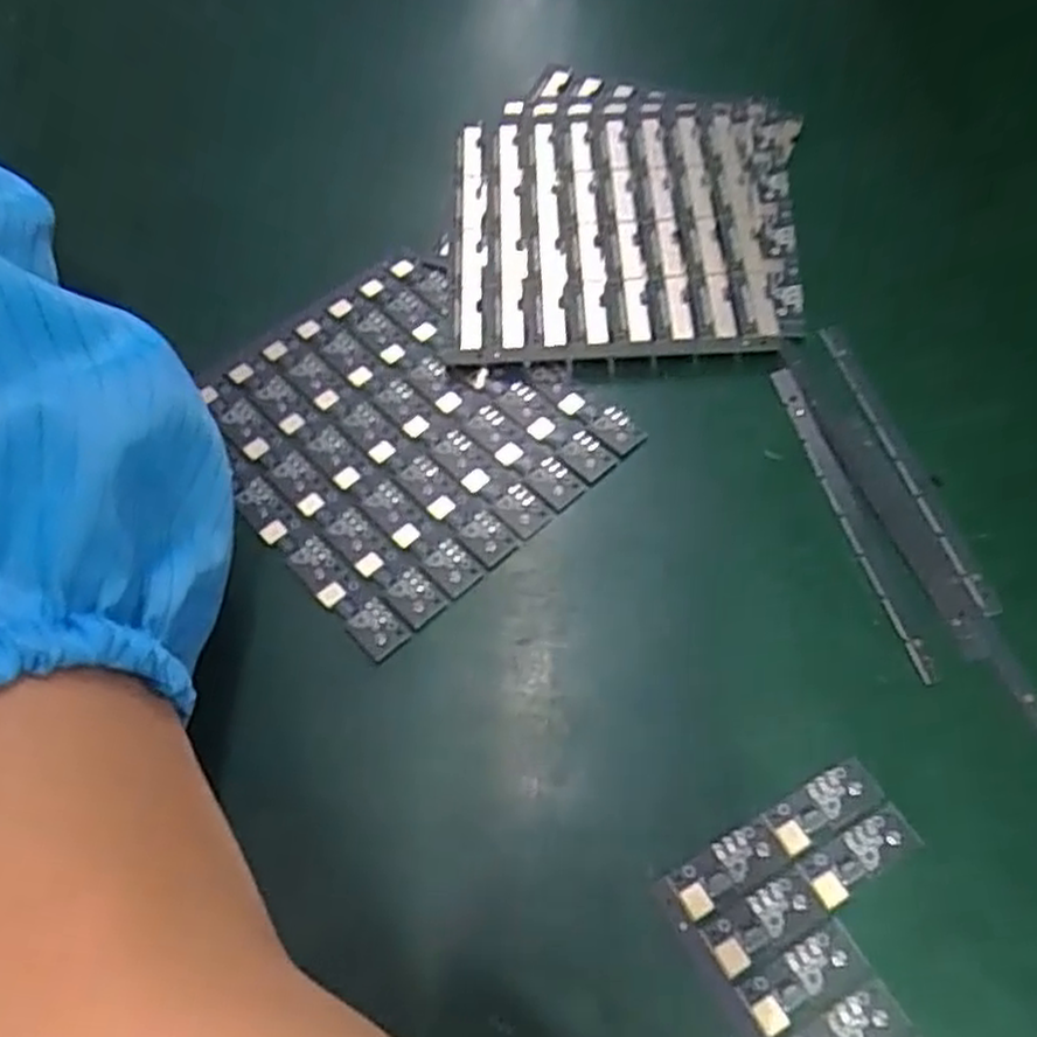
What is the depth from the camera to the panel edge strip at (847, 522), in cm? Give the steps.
Edges: (775, 370), (934, 679)
Actual size parallel to the image plane ≈ 9.0 cm
Apparent size = sqrt((934 - 775)^2 + (679 - 370)^2) = 348 px
Focal length ≈ 900 px
Depth = focal length * actual size / apparent size = 900 * 9.0 / 348 = 23.3 cm
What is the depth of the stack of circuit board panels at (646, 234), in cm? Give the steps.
Edges: (452, 225), (795, 227)
Actual size parallel to the image plane ≈ 11.0 cm
Apparent size = sqrt((795 - 452)^2 + (227 - 225)^2) = 343 px
Depth = focal length * actual size / apparent size = 900 * 11.0 / 343 = 28.9 cm
